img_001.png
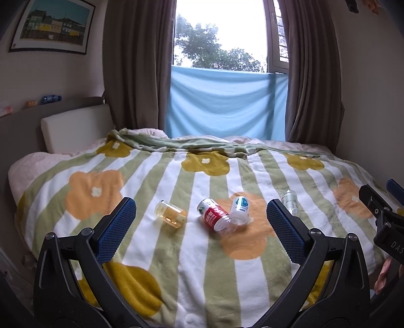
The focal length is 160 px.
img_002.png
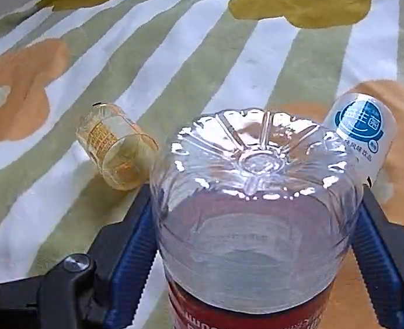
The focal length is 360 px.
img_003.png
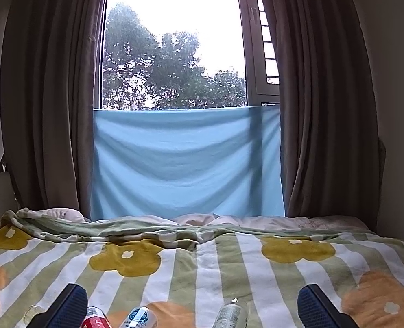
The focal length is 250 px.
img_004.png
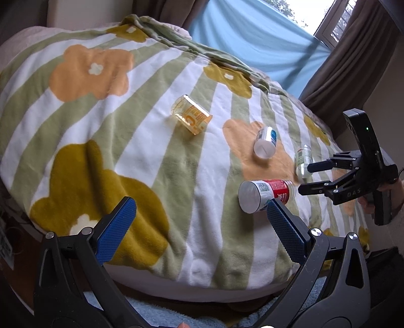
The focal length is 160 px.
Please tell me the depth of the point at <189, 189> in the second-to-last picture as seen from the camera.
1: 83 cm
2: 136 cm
2
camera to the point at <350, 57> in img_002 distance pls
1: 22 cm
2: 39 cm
2
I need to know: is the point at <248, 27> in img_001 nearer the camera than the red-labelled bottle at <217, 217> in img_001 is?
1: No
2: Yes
1
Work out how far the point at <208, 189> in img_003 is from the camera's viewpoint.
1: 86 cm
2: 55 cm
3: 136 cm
3
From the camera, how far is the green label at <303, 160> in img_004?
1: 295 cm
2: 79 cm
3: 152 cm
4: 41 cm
4
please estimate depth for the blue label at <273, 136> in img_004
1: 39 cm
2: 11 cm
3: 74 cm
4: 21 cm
1
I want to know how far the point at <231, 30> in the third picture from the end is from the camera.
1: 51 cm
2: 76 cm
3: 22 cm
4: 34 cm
1
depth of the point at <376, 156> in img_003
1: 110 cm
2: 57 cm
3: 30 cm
1
